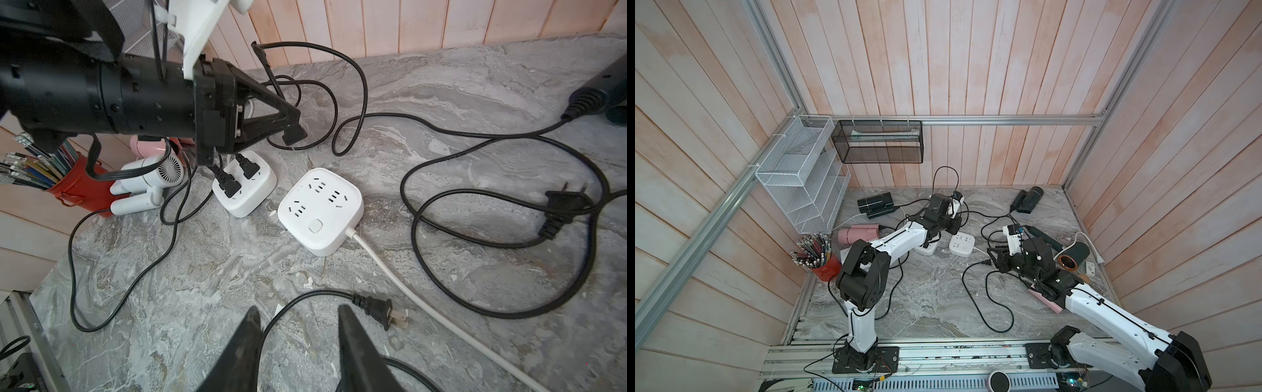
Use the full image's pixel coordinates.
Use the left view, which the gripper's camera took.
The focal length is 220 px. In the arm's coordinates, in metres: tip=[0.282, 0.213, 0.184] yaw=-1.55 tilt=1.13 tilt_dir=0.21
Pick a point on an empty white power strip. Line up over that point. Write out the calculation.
Empty white power strip: pixel (321, 206)
Where the gripper would land: (362, 344)
Offset right in the picture ≈ -0.029 m
Offset up in the picture ≈ 0.142 m
Picture right, in the arm's axes = (cos(yaw), sin(yaw)) = (cos(-1.55), sin(-1.55)) = (0.021, -1.000)
Picture up, in the arm's axes = (-sin(yaw), cos(yaw)) = (1.000, 0.021)
Move = offset right × picture right + offset up × picture up = -0.029 × (0.021, -1.000) + 0.142 × (1.000, 0.021) = (0.141, 0.032) m
Goal = tip + move = (0.282, 0.213) + (0.141, 0.032) = (0.423, 0.245) m
Length of the move = √(0.141² + 0.032²) = 0.145 m
Lined up already (within 0.02 m)? 0.145 ≥ 0.02, so no
